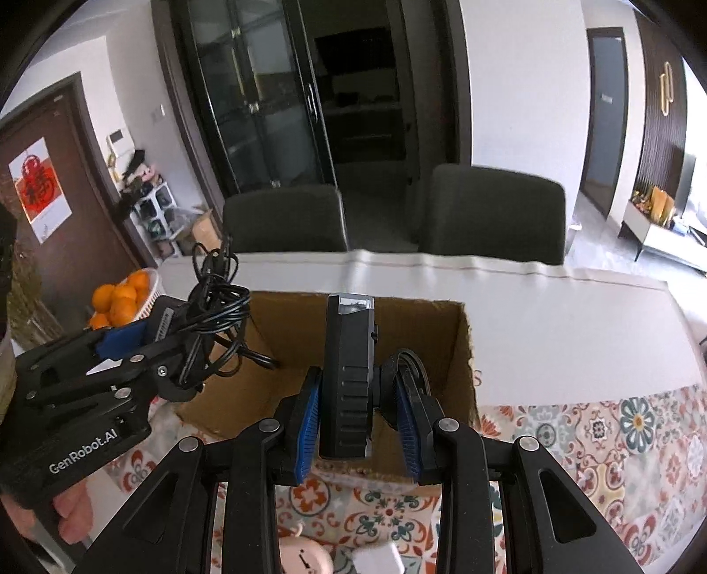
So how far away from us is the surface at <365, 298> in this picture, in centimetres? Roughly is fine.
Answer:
The camera is 12 centimetres from the surface at <365, 298>.
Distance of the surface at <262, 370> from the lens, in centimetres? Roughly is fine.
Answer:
I'd estimate 33 centimetres.
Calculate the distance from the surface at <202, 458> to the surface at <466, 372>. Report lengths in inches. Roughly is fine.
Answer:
approx 7 inches
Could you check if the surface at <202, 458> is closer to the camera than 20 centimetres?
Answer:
Yes.
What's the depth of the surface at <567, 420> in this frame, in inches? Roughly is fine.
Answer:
It's about 10 inches away.
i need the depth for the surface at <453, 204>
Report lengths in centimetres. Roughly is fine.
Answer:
Approximately 61 centimetres.
